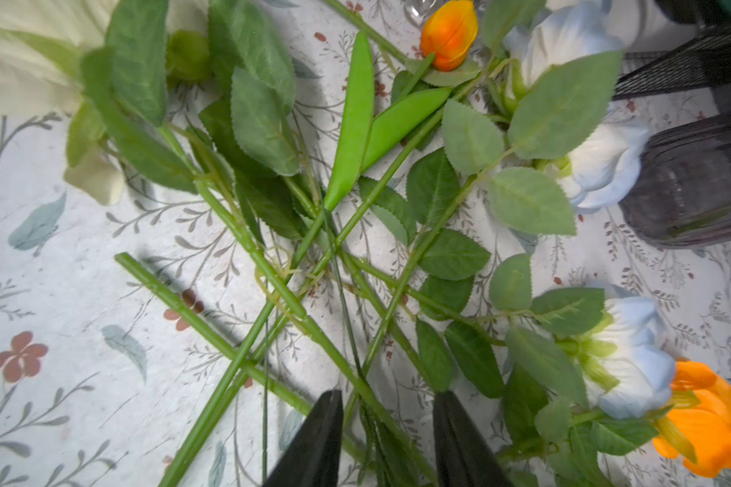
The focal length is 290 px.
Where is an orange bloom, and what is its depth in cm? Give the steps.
Location: (451, 28)
Endpoints: (426, 21), (472, 43)
Apparent size = √((472 - 426)² + (43 - 21)²) = 51 px
Physical size ≈ 3.4 cm
Depth = focal length · physical size / apparent size = 290 · 3.4 / 51 = 19.3 cm
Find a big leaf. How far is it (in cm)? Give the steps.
Location: (471, 350)
Endpoints: (460, 368), (492, 351)
Apparent size = √((492 - 460)² + (368 - 351)²) = 36 px
Physical size ≈ 2.4 cm
Depth = focal length · physical size / apparent size = 290 · 2.4 / 36 = 19.3 cm
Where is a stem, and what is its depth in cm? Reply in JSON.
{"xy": [388, 46], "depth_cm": 20.7}
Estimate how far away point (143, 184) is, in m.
0.153
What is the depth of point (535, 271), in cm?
22.9
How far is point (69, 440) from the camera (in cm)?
13.0
